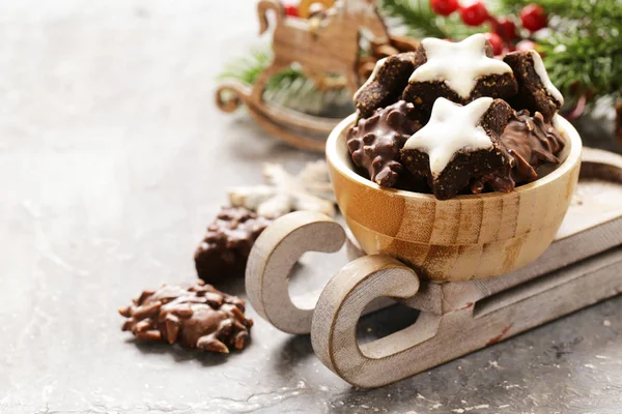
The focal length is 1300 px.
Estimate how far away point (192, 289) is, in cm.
59.4
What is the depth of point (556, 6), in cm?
75.0
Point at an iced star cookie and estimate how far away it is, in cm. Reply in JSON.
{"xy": [458, 74], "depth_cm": 53.5}
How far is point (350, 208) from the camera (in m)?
0.542
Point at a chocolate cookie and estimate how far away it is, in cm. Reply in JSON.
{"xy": [189, 318], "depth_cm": 57.7}
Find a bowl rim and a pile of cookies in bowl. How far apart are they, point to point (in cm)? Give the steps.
Bowl rim: pixel (431, 197), depth: about 51.5 cm
Pile of cookies in bowl: pixel (455, 160), depth: about 50.5 cm
Offset across the image: about 1.6 cm
Depth offset = 51.5 - 50.5 = 1.0 cm
Straight-line distance = sqrt(offset across the image^2 + depth offset^2) = sqrt(1.6^2 + 1.0^2) = 1.9 cm
